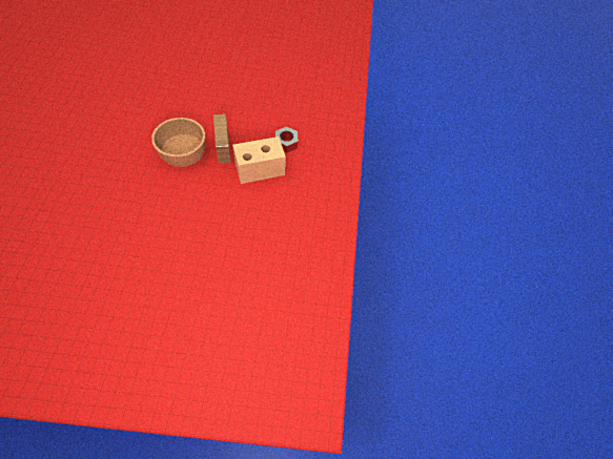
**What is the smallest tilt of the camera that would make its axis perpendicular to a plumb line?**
61 deg

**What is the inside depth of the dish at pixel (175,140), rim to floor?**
3 centimetres

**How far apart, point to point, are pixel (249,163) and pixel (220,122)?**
10 centimetres

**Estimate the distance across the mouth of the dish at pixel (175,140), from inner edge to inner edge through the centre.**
8 centimetres

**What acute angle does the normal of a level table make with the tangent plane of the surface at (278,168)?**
0 deg

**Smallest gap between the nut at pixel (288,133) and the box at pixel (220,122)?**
8 centimetres

